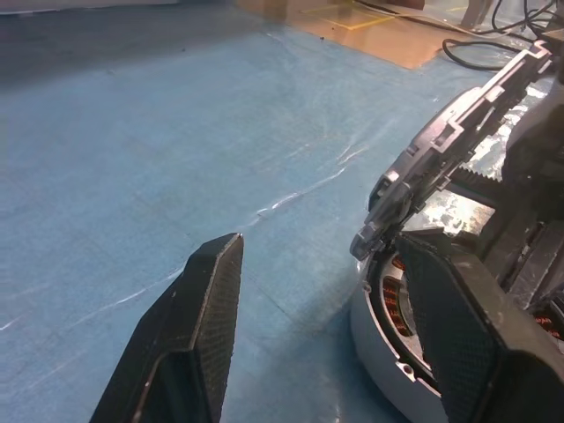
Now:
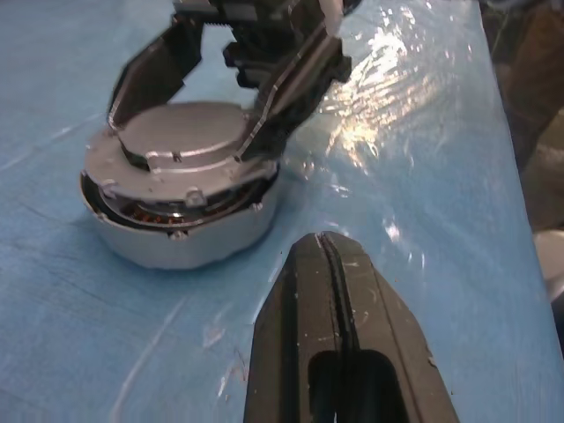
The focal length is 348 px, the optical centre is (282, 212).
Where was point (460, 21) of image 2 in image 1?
out of view
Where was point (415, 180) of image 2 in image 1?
out of view
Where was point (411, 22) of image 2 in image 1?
out of view
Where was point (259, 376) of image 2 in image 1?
on the gripper
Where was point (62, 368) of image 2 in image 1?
out of view
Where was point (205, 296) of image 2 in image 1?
out of view
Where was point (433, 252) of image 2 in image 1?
out of view
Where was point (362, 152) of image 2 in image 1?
out of view
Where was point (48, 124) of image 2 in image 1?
[265, 190]
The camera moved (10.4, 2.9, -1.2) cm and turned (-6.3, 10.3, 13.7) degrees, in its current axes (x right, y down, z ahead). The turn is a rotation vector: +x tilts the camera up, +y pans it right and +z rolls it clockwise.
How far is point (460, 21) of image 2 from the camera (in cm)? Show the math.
Match in image 1: out of view, so can't triangulate
Depth: about 50.8 cm
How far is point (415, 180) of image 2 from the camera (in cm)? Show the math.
Match in image 1: out of view, so can't triangulate
Depth: about 23.0 cm
